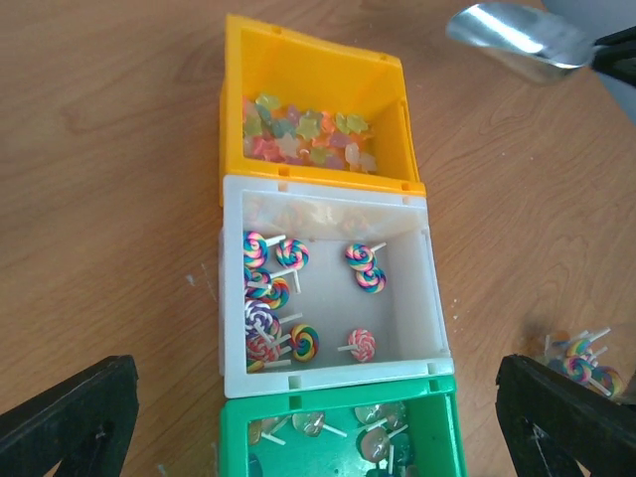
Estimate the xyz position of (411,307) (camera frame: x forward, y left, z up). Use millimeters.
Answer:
(307, -77, -53)

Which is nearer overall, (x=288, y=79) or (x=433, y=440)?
(x=433, y=440)

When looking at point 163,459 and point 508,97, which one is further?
point 508,97

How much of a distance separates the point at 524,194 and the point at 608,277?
149mm

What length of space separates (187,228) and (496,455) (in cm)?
31.6

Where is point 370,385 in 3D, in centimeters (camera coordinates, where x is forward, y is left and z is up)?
(21.9, -3.1, -8.2)

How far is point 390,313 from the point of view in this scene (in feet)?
1.06

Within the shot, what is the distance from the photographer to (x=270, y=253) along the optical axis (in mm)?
296

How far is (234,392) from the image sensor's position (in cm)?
18.8

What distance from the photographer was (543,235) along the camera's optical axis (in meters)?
0.44

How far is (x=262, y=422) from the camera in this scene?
24.9 cm

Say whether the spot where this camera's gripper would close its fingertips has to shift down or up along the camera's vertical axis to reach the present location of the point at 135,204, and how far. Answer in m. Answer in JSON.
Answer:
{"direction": "up", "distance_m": 0.060}

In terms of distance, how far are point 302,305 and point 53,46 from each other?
0.27m

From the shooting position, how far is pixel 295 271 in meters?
0.30

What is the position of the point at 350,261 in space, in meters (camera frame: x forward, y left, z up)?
(0.314, -0.029, -0.017)

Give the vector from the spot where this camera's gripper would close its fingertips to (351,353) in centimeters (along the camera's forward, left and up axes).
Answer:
(20.3, -2.8, -5.2)

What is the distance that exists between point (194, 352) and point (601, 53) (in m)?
0.39

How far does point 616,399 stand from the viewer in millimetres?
317

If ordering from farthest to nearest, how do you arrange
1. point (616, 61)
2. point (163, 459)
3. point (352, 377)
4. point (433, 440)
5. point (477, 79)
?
1. point (477, 79)
2. point (616, 61)
3. point (433, 440)
4. point (163, 459)
5. point (352, 377)

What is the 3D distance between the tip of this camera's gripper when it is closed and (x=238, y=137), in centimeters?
17.2

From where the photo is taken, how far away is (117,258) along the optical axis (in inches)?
10.18

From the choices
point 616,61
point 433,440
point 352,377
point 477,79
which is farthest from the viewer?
point 477,79

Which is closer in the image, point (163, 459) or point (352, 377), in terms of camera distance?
point (352, 377)

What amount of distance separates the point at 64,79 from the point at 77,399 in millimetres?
291

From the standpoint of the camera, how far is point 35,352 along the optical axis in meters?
0.23

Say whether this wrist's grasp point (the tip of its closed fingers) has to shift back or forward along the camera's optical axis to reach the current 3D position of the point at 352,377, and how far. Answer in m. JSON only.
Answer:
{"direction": "forward", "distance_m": 0.118}

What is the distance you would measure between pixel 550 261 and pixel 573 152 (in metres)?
0.18
